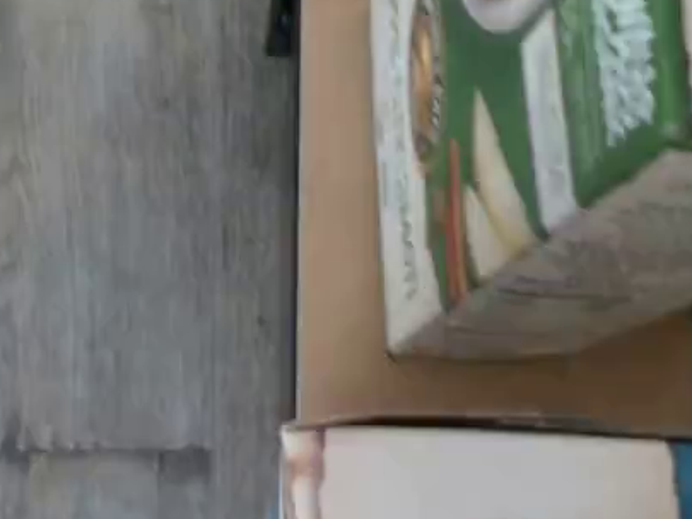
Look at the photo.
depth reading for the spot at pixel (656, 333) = 358 millimetres
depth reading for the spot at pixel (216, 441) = 408 millimetres
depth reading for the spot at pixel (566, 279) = 229 millimetres
